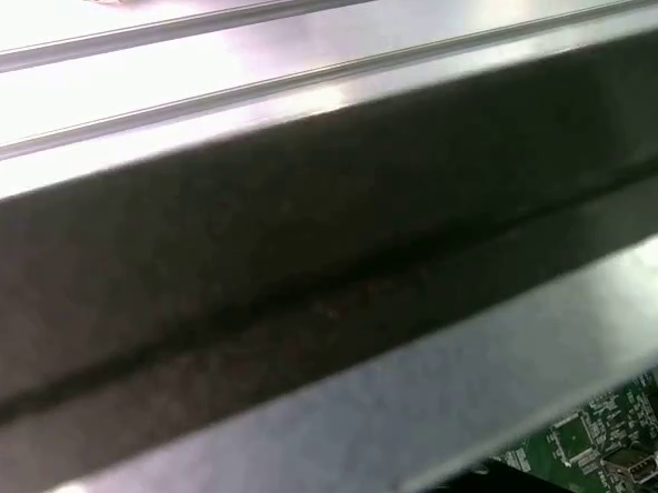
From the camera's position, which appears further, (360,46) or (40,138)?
(360,46)

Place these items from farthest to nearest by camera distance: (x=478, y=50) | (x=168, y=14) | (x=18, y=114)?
(x=478, y=50)
(x=168, y=14)
(x=18, y=114)

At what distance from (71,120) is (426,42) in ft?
0.560

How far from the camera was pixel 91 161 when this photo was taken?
0.605ft

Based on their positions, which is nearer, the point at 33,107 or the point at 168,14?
the point at 33,107

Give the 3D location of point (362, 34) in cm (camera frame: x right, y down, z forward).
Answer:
(1.7, -10.6, 22.1)

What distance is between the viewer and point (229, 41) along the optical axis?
0.681 feet

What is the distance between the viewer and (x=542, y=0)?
24.5 cm

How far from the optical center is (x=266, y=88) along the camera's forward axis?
0.676ft

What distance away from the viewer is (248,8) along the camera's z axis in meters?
0.213

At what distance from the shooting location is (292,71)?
0.210m

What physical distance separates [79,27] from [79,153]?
0.059 m

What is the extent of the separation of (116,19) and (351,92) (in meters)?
0.111

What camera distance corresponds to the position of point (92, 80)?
190 mm

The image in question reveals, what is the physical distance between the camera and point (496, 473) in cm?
10.1

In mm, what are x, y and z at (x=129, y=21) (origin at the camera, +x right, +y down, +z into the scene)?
(-90, -101, 200)

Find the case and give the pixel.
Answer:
[316,260]
